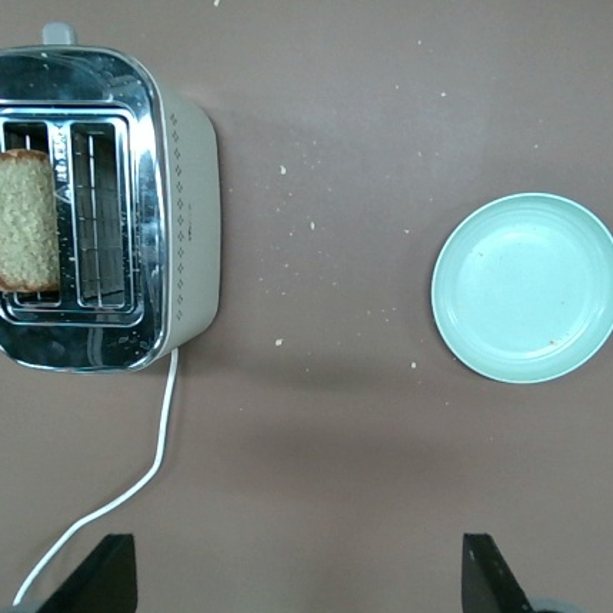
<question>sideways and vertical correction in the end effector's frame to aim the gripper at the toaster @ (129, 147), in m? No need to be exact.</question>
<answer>0.14 to the left and 0.18 up</answer>
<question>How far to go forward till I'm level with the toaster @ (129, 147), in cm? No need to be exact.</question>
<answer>26</answer>
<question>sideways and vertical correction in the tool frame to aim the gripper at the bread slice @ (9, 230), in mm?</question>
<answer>229 to the left and 118 up</answer>
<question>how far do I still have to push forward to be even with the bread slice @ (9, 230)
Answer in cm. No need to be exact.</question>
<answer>25</answer>
